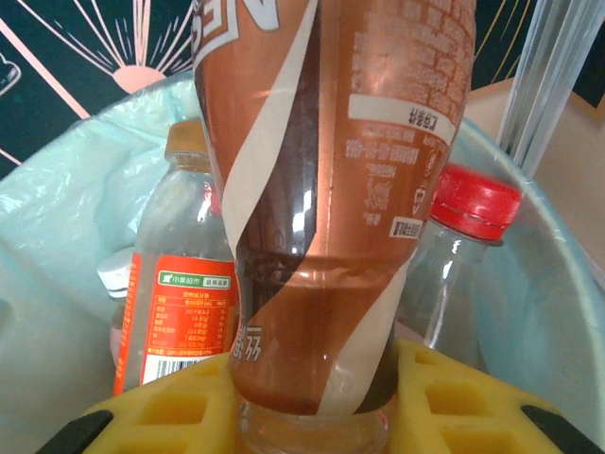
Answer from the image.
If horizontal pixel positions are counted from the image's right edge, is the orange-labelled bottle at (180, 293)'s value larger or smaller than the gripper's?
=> larger
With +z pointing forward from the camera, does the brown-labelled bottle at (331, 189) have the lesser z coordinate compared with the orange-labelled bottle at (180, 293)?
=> yes
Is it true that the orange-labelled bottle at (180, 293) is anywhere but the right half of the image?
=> yes
